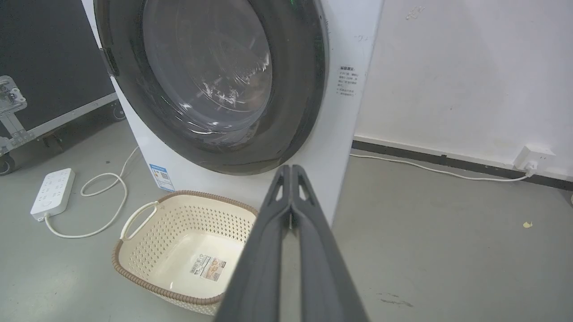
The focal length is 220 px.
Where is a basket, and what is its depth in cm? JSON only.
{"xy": [176, 257], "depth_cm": 59.4}
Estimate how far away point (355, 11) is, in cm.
29.9
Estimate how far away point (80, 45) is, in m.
0.927
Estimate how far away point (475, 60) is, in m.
0.693
